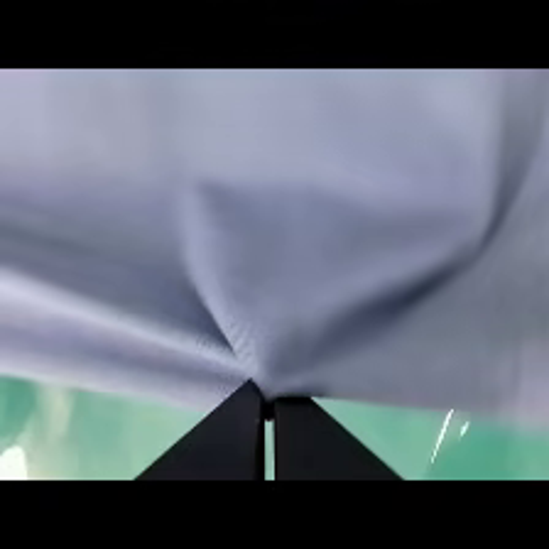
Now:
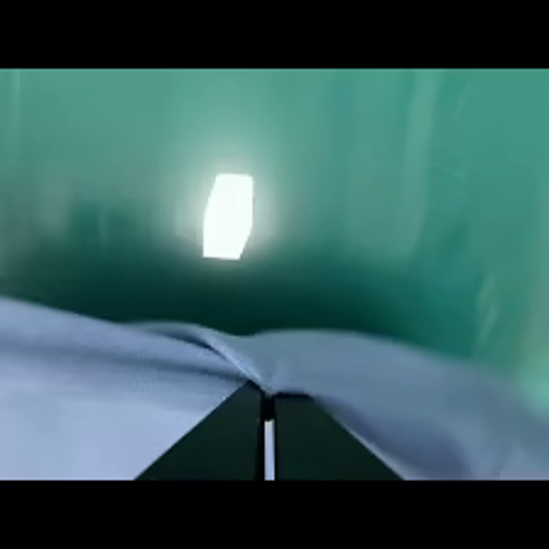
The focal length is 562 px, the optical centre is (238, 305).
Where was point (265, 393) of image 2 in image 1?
on the gripper
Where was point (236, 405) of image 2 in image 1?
on the gripper
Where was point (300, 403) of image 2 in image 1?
on the gripper
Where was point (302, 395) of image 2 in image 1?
on the gripper
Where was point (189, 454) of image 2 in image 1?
on the gripper
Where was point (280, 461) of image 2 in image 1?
on the gripper
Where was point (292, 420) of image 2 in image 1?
on the gripper
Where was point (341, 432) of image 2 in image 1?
on the gripper
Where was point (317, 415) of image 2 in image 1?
on the gripper
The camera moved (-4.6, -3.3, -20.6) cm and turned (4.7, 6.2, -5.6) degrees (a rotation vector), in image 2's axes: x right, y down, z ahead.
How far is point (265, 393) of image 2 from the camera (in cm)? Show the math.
Same point in image 1: it moves with the camera, so can't triangulate
Depth by eye ≈ 15.0 cm
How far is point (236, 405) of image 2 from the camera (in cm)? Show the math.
Same point in image 1: it moves with the camera, so can't triangulate
Depth by eye ≈ 14.1 cm
